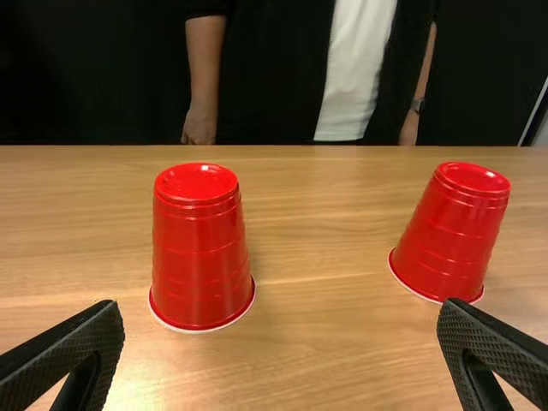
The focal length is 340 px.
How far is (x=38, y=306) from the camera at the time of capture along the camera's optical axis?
0.906 ft

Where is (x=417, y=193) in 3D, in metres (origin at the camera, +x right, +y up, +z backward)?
(0.212, 0.015, -0.505)

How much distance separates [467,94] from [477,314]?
3.575ft

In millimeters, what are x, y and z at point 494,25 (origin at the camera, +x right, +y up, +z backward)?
(575, 473, -877)

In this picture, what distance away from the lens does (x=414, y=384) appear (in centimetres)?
24.3

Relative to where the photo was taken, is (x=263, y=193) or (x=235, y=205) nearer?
(x=235, y=205)

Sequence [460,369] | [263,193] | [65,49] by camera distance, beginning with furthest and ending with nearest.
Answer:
[65,49] → [263,193] → [460,369]

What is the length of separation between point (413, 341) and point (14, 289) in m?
0.345

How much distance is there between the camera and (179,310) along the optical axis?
0.863 feet

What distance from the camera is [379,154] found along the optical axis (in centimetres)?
63.1

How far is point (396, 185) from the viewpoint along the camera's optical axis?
0.523 m

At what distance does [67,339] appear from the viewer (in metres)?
0.065

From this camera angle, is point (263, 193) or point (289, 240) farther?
point (263, 193)

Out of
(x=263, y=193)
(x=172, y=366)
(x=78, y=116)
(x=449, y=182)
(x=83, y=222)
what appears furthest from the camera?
(x=78, y=116)

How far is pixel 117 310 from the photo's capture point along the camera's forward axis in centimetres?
8.0

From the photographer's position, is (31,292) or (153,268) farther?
(31,292)

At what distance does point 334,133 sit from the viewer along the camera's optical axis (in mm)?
690

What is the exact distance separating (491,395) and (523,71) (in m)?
1.229

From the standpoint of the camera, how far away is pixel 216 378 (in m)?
0.237

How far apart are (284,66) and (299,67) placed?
27 millimetres

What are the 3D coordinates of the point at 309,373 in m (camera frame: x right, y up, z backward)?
(0.024, -0.125, -0.244)

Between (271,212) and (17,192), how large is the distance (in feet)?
1.065

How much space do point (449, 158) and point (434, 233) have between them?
0.406 metres
